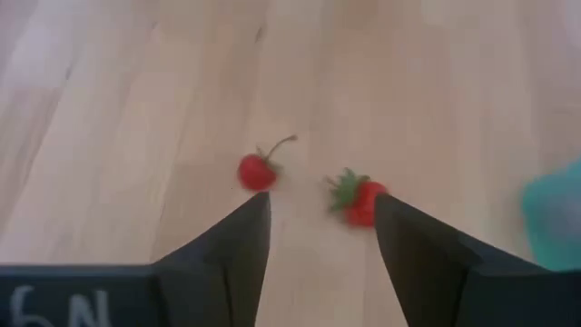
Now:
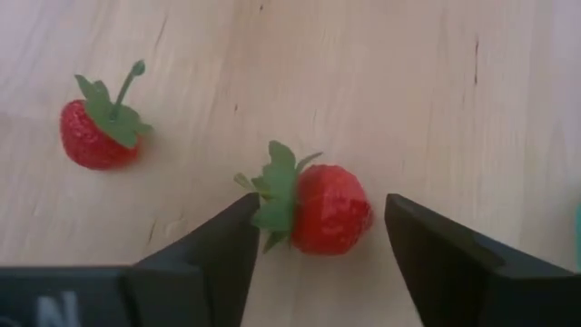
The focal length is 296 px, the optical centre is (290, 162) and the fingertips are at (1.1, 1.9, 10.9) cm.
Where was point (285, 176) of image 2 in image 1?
[351, 182]
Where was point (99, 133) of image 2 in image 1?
[264, 169]
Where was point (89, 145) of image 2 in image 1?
[257, 176]
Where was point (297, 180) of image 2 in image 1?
[357, 185]
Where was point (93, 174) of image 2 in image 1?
[252, 193]
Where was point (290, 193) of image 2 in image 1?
[354, 190]
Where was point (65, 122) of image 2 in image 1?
[245, 164]
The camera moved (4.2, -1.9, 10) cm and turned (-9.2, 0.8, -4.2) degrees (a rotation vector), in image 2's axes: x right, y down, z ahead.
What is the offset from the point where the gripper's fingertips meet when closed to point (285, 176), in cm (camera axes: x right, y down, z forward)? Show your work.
In image 1: (351, 182)
Lens distortion: small
Corrected for the turn = (351, 182) rotated by (9.2, -0.8, 4.2) degrees = (347, 139)
Shift in x = 347 - 285 = 62 px
Pixels from centre = 347 - 290 = 57 px
Depth = (focal length · move right - pixels from centre · move ahead) / shift = (296 · 4.2 - 57 · 10) / 62 = (1243.2 - 570) / 62 = 673.2 / 62 = 10.9 cm
Right of the camera = (x - centre x) · depth / focal length = (285 - 290) · 10.9 / 296 = -0.2 cm
Down from the camera = (y - centre y) · depth / focal length = (176 - 162) · 10.9 / 296 = 0.5 cm
From the fingertips = (right, down, depth) - fingertips = (-0.2, 0.5, 10.9) - (1.1, 1.9, 10.9) = (-1.3, -1.4, 0.0) cm
Would closing now pinch that exact spot? maybe
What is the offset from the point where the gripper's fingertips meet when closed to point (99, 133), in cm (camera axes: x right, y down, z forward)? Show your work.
In image 1: (264, 169)
Lens distortion: small
Corrected for the turn = (264, 169) rotated by (9.2, -0.8, 4.2) degrees = (261, 119)
Shift in x = 261 - 99 = 162 px
Pixels from centre = 261 - 290 = -29 px
Depth = (focal length · move right - pixels from centre · move ahead) / shift = (296 · 4.2 - (-29) · 10) / 162 = (1243.2 - (-290)) / 162 = 1533.2 / 162 = 9.5 cm
Right of the camera = (x - centre x) · depth / focal length = (99 - 290) · 9.5 / 296 = -6.1 cm
Down from the camera = (y - centre y) · depth / focal length = (133 - 162) · 9.5 / 296 = -0.9 cm
From the fingertips = (right, down, depth) - fingertips = (-6.1, -0.9, 9.5) - (1.1, 1.9, 10.9) = (-7.2, -2.8, -1.4) cm
Would closing now pinch that exact spot? no
